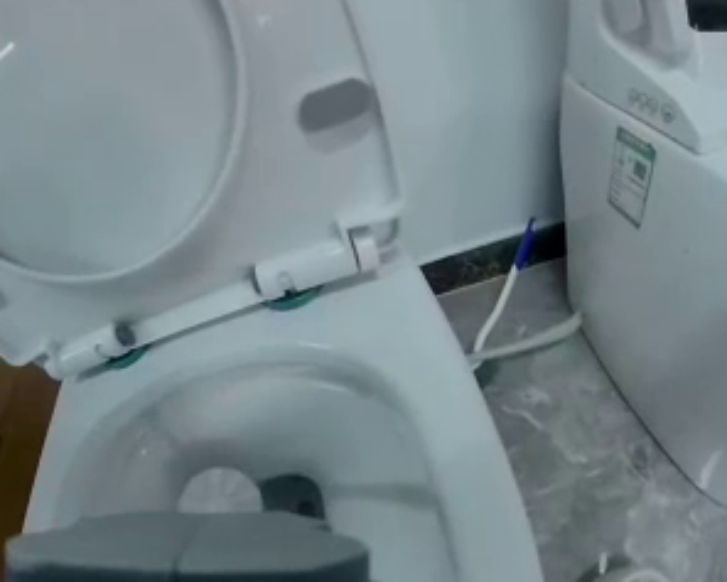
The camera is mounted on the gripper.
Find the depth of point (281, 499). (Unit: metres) Approx. 0.401 metres.
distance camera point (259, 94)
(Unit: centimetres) Approx. 19.6 centimetres.
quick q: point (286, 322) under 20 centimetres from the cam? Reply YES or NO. NO.
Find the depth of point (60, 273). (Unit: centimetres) Approx. 20.8 centimetres.
